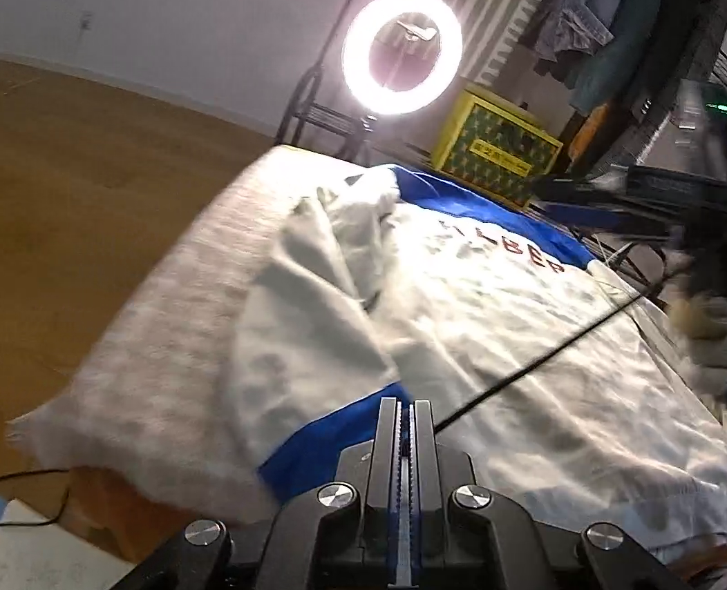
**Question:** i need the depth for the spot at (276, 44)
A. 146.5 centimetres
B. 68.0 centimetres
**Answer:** A. 146.5 centimetres

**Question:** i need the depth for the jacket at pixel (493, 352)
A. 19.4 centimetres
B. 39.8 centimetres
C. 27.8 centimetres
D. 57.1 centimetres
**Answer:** B. 39.8 centimetres

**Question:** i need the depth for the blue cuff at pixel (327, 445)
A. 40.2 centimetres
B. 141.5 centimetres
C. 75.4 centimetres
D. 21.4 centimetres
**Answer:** D. 21.4 centimetres

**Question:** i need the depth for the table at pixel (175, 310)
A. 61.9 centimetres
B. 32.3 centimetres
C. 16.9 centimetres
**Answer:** B. 32.3 centimetres

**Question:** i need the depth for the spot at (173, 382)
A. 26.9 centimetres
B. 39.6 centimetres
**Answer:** A. 26.9 centimetres

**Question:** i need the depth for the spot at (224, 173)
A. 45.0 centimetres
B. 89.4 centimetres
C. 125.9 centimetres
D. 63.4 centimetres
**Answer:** C. 125.9 centimetres

